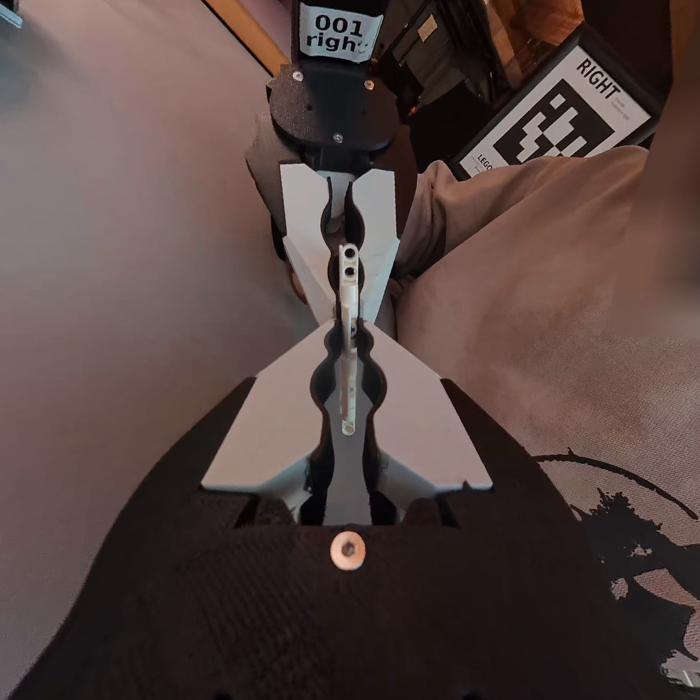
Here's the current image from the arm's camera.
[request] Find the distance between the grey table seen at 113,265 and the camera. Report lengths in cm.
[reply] 13.9 cm
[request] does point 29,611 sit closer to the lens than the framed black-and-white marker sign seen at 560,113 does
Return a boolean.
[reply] True
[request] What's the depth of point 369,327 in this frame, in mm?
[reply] 123 mm
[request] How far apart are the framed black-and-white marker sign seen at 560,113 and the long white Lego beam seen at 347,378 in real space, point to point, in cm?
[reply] 78.3 cm
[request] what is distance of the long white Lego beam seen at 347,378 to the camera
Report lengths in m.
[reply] 0.145 m
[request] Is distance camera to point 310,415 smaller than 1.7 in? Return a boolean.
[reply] False
